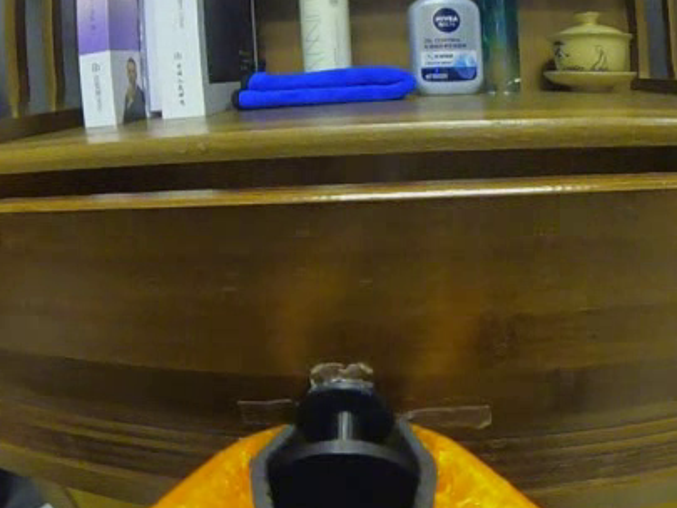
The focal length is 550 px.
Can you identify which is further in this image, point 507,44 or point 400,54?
point 400,54

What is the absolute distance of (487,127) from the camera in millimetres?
213

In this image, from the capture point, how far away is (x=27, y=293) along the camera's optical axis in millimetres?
158

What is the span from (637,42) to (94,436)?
1.909 ft

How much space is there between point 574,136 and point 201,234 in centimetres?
15.5

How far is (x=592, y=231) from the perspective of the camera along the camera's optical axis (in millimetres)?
132

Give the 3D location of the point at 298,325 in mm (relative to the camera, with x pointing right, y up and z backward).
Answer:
(-11, -23, -152)

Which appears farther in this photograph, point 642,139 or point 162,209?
point 642,139

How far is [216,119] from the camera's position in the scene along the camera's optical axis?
12.95 inches

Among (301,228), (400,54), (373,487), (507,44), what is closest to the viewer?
(373,487)

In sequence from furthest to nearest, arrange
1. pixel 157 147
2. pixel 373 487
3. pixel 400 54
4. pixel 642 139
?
pixel 400 54 > pixel 157 147 > pixel 642 139 > pixel 373 487

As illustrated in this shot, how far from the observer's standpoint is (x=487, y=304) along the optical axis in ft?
0.47

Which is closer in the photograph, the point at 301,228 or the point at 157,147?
the point at 301,228

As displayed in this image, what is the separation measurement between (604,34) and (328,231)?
0.41m

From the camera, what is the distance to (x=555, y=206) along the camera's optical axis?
0.13 meters

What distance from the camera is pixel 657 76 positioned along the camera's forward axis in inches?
17.28

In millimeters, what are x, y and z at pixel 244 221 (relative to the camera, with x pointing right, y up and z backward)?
(-25, 10, -143)

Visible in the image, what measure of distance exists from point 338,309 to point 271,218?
0.03m

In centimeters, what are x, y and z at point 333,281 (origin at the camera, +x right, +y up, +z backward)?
(-0.1, -0.9, -14.7)

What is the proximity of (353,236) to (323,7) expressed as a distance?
362mm

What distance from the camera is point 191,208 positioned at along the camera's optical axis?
143mm

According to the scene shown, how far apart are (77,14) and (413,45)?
27.6 centimetres

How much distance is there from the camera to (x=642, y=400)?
0.15 meters
